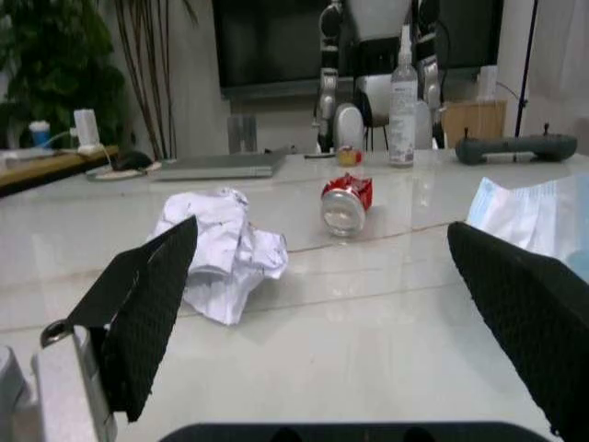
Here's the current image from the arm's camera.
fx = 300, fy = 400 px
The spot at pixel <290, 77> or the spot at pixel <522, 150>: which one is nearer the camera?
the spot at pixel <522, 150>
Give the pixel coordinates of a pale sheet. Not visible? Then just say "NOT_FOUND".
<525, 211>
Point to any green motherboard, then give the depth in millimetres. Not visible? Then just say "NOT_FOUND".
NOT_FOUND
